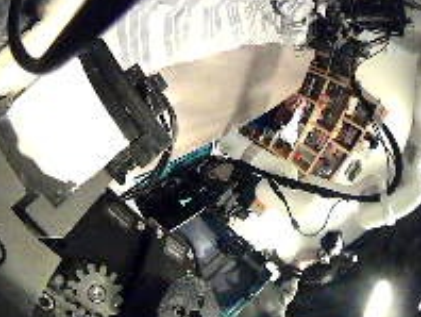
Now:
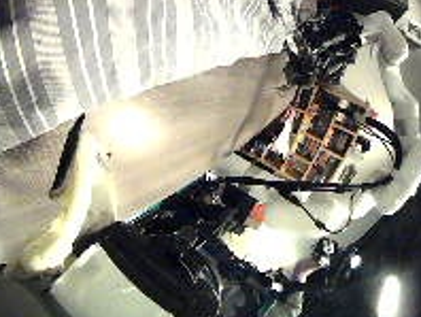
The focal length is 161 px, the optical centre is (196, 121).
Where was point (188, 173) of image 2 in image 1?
[194, 139]
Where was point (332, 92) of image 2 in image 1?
[345, 85]
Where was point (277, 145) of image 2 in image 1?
[285, 134]
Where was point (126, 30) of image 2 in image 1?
[154, 25]
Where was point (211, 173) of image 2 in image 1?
[219, 148]
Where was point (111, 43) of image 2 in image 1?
[144, 34]
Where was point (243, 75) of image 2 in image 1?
[245, 60]
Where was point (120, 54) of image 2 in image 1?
[149, 41]
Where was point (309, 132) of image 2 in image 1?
[318, 124]
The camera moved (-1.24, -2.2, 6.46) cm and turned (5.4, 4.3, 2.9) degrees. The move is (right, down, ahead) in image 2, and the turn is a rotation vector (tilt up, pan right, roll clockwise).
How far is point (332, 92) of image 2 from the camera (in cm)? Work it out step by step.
In image 1: (345, 85)
Lens distortion: too large to triangulate
Depth by eye ≈ 170.7 cm
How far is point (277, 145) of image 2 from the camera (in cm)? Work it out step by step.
In image 1: (285, 134)
Lens distortion: too large to triangulate
Depth by eye ≈ 163.5 cm
